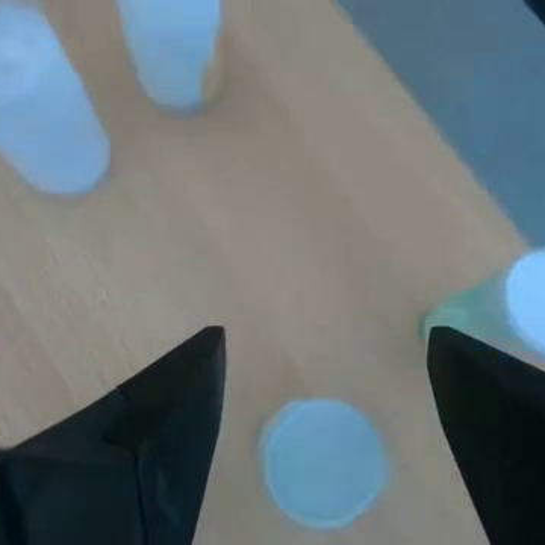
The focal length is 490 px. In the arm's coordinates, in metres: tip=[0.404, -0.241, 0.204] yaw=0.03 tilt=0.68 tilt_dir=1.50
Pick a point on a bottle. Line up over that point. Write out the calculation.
Bottle: pixel (323, 457)
Where the gripper would land: (296, 378)
Error right in the image ≈ -0.001 m
Error up in the image ≈ -0.023 m
Image right, in the arm's axes = (cos(yaw), sin(yaw)) = (cos(0.03), sin(0.03)) = (1.000, 0.030)
Image up, in the arm's axes = (-sin(yaw), cos(yaw)) = (-0.030, 1.000)
Move = error right × image right + error up × image up = -0.001 × (1.000, 0.030) + (-0.023) × (-0.030, 1.000) = (0.000, -0.023) m
Target = tip + move = (0.404, -0.241) + (0.000, -0.023) = (0.404, -0.264) m
Distance to move = √(0.000² + (-0.023)²) = 0.023 m
Lined up already (within 0.02 m)? 0.023 ≥ 0.02, so no
